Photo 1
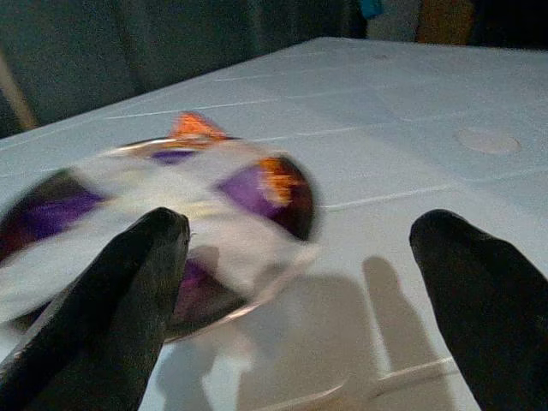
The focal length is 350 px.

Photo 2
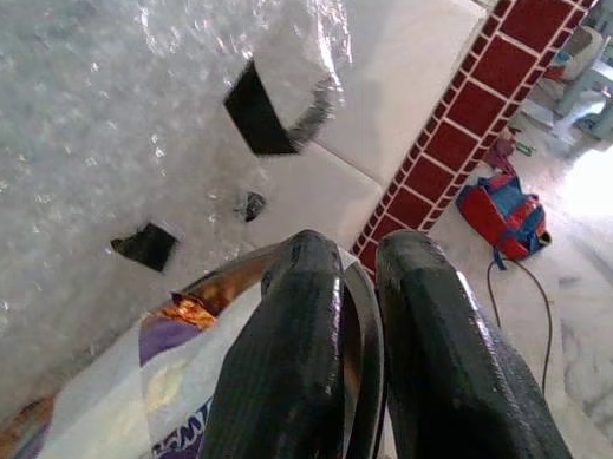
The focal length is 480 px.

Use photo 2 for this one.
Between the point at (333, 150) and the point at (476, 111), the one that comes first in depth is the point at (476, 111).
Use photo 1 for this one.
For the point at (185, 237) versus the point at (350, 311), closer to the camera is the point at (185, 237).
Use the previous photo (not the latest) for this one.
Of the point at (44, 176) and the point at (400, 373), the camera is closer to the point at (400, 373).
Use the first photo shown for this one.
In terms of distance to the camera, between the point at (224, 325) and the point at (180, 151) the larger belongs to the point at (180, 151).
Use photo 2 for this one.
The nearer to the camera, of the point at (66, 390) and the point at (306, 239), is the point at (306, 239).
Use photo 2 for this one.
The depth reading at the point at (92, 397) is 15.0 cm.
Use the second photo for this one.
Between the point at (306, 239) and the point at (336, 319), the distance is 2.8 cm.
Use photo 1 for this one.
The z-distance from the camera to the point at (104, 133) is 35.5 cm.
